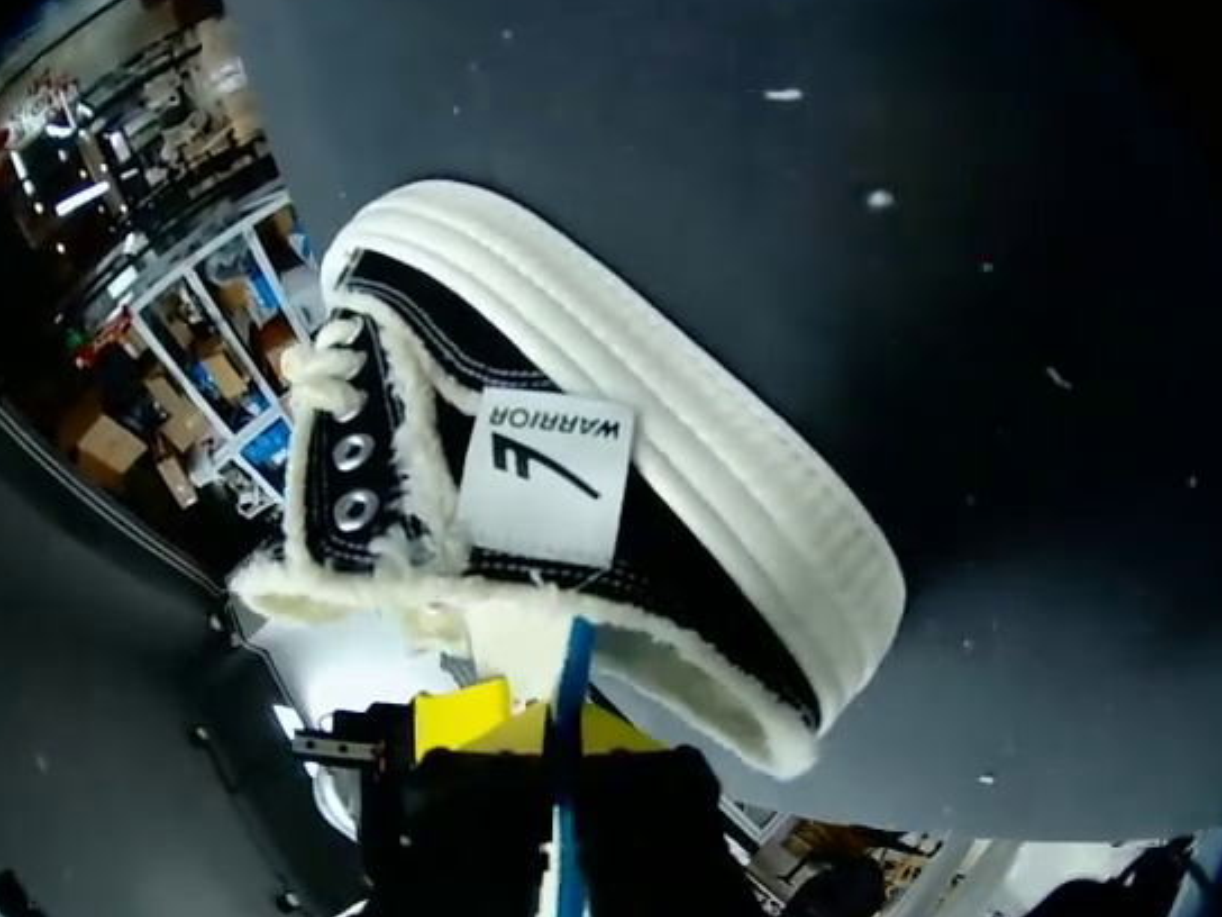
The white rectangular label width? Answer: 1.3 in
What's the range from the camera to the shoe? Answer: 3.5 in
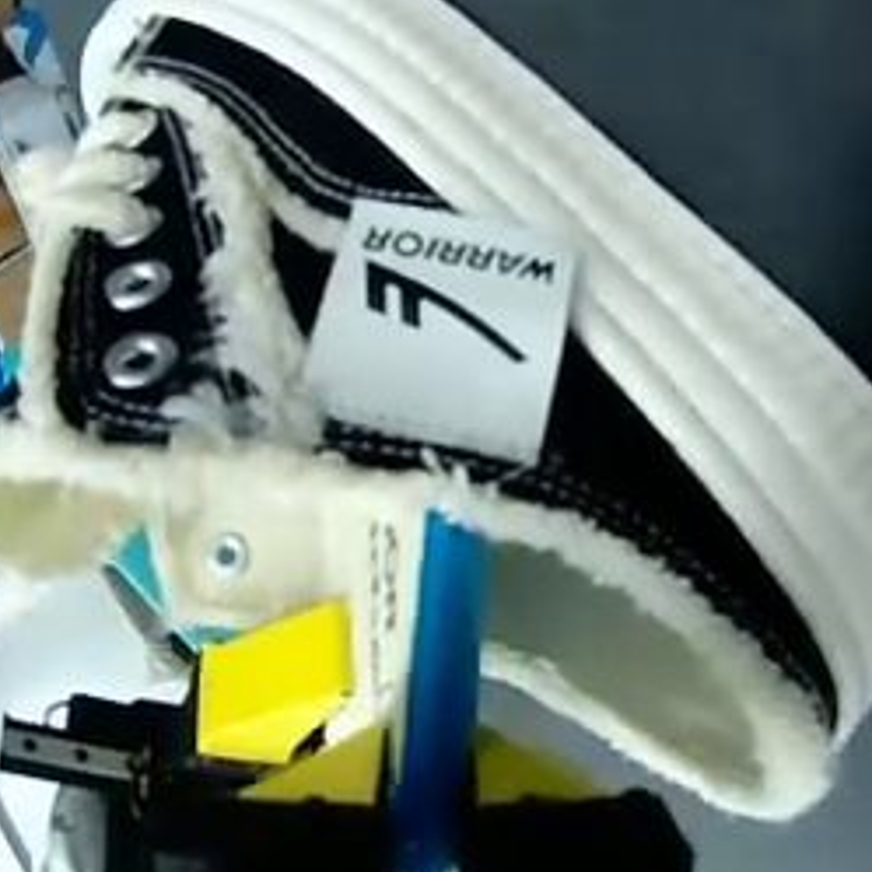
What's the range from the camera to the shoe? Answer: 3.6 in
